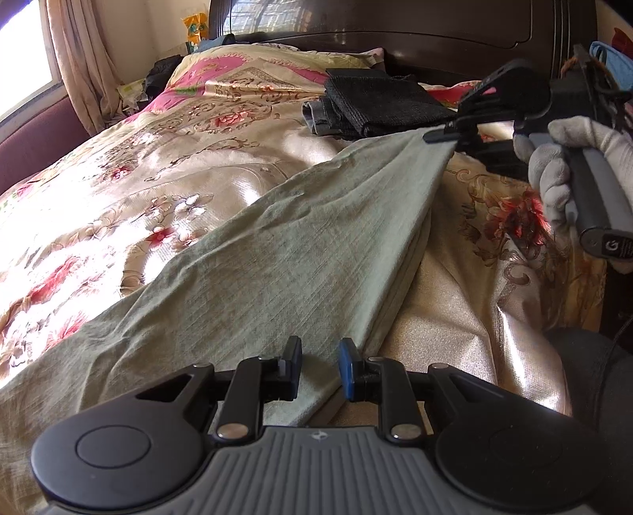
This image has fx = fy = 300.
**Question:** What distance is point (271, 230) from the camera at, in millimetres? Reply in plain English.
**Answer:** That's 232 millimeters.

**Question:** From where this photo was taken, how far away is point (387, 388), in millimetres? Reply in plain English.
**Answer:** Its depth is about 81 millimeters.

**Question:** Find the distance between point (425, 236) and the camera. (Unit: millimetres) Reply in plain English.
**Answer:** I'd say 214 millimeters.

**Question:** Guess how far point (457, 237) is from the lens. (Unit: millimetres) Reply in plain English.
**Answer:** Point (457, 237) sits about 245 millimeters away.

**Question:** how far away is point (522, 76) from the camera in this shot
(Unit: millimetres) Reply in plain English.
**Answer:** Roughly 139 millimeters.

